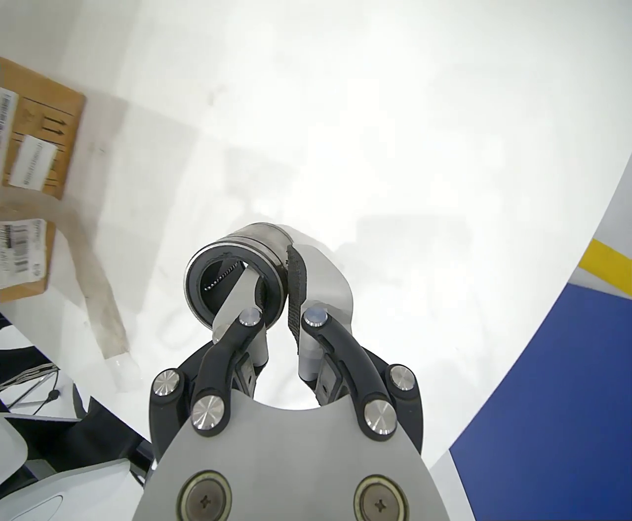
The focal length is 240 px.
The camera is separated from point 246,207 by 20 centimeters.
The segment joining point 86,102 and point 345,150 has a length of 27 centimeters.
Depth comparison of point 289,59 and point 86,102: the farther is point 86,102.
The camera sees point 123,175 at a depth of 23 centimeters.
